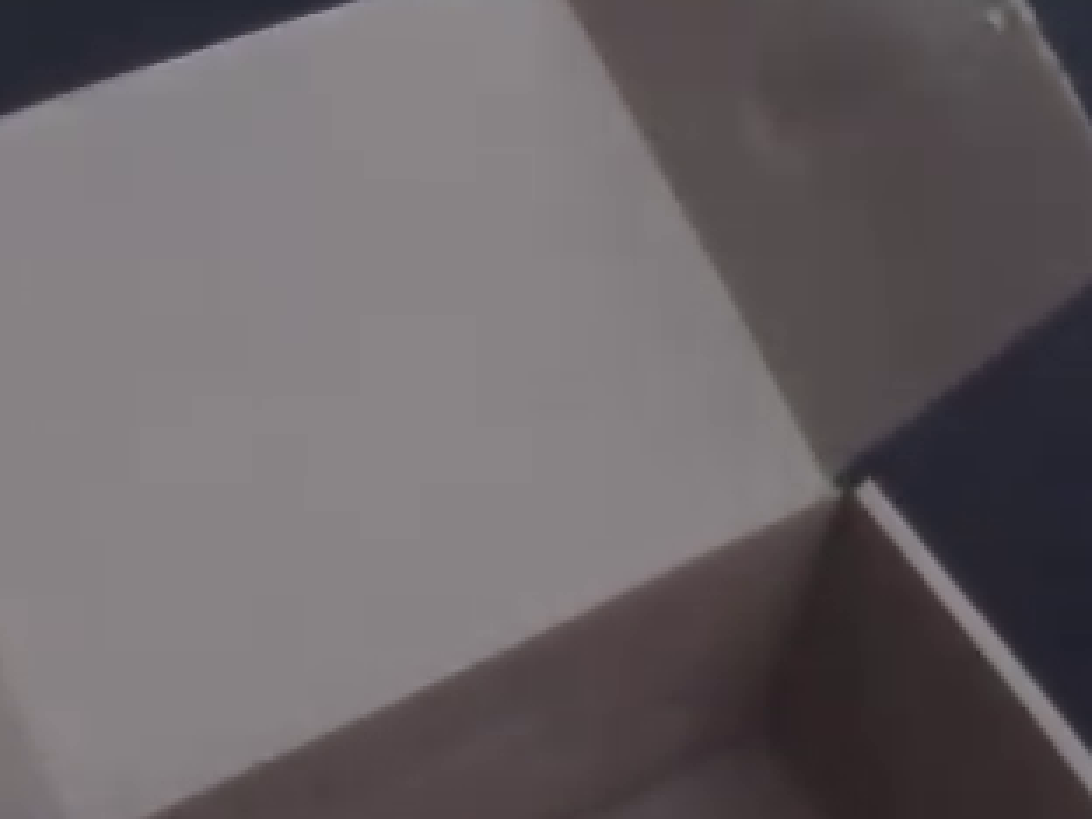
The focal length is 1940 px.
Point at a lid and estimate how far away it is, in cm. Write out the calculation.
Position in the image: (159, 421)
Edges: (263, 33), (542, 629)
Span in pixels = sqrt((542 - 263)**2 + (629 - 33)**2) = 658 px
Physical span ~ 12.6 cm
Depth = focal length * physical span / span in pixels = 1940 * 12.6 / 658 = 37.1 cm
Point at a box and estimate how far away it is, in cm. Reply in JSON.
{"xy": [260, 474], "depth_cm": 34.0}
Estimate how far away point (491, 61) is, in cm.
37.5
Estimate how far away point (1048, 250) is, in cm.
31.9
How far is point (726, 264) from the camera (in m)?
0.37
